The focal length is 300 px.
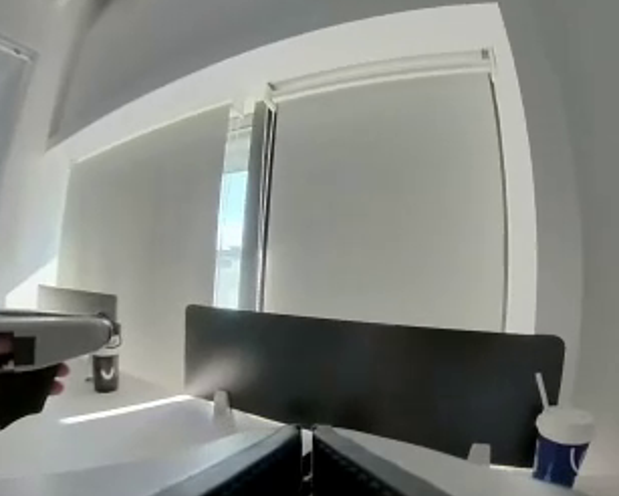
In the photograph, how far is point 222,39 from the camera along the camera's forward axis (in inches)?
35.83

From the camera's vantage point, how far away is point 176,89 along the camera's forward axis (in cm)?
100.3

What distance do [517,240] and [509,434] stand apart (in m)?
0.422

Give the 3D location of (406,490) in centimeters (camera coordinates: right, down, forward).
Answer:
(2.5, 6.0, 6.1)

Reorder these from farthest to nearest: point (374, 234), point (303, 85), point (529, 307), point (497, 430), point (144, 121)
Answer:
point (144, 121), point (303, 85), point (374, 234), point (529, 307), point (497, 430)

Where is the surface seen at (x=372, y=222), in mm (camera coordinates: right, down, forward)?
(174, -71, 838)

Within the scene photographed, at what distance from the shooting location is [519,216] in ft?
1.994

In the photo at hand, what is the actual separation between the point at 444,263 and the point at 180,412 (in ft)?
2.459

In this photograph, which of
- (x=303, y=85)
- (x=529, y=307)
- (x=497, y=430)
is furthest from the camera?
(x=303, y=85)

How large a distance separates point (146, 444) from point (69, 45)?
7.386ft

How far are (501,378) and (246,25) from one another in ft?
3.828

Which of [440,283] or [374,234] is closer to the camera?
[440,283]

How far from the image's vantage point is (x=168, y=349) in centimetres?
100.5

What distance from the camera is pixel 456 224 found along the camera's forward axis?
2.457 feet

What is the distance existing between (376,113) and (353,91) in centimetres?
11.5

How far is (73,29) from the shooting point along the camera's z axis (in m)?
1.426

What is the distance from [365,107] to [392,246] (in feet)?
1.435

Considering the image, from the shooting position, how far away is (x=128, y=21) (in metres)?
1.261

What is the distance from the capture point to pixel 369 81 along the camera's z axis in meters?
0.886

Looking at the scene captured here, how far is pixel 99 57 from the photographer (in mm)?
1313

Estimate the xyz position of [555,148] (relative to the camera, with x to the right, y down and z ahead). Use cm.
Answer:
(48.9, -20.7, 50.2)

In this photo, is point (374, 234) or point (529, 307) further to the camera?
point (374, 234)

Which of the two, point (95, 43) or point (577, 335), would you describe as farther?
point (95, 43)
